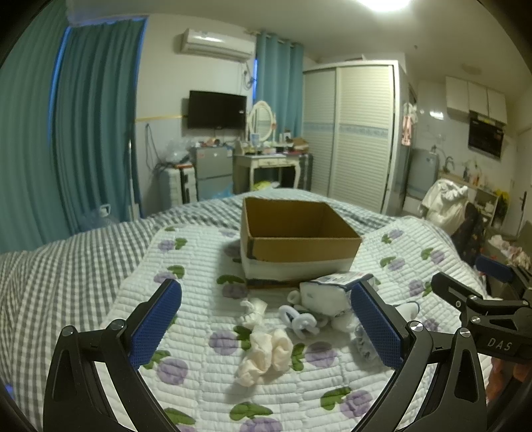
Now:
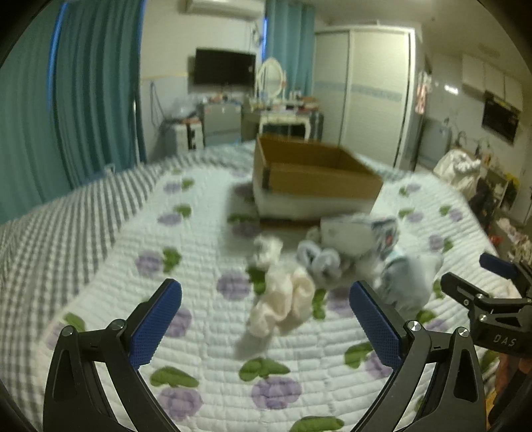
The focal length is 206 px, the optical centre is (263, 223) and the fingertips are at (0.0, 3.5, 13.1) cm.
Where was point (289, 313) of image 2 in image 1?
[270, 367]
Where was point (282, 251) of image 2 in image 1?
[266, 311]
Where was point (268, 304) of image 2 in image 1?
[252, 361]
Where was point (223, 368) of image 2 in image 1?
[216, 410]
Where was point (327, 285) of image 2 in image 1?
[306, 341]
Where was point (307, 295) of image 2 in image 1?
[286, 352]
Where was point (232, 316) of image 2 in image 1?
[223, 368]
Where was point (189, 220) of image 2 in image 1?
[182, 281]
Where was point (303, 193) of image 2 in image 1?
[285, 260]
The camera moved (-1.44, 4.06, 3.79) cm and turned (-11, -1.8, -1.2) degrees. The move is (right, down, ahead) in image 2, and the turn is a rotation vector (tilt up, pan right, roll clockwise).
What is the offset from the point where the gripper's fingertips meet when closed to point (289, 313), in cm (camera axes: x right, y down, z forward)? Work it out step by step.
Same point in image 1: (270, 367)
Lens distortion: too large to triangulate
Estimated depth ≈ 21.8 cm
Right of the camera ≈ 2.9 cm
Down from the camera ≈ 10.2 cm
Offset = (right, down, depth) - fingertips = (2.9, 10.2, 21.8) - (0.0, 3.5, 13.1) = (2.9, 6.7, 8.7) cm
Between the fingers? no
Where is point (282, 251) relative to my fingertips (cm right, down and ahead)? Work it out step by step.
Same point in image 1: (266, 311)
Lens distortion: too large to triangulate
Estimated depth ≈ 30.5 cm
Right of the camera = (x - centre x) × depth / focal length = (282 - 263) × 30.5 / 206 = 2.8 cm
Down from the camera = (y - centre y) × depth / focal length = (251 - 223) × 30.5 / 206 = 4.1 cm
Offset = (right, down, depth) - fingertips = (2.8, 4.1, 30.5) - (0.0, 3.5, 13.1) = (2.8, 0.6, 17.4) cm
Between the fingers? no
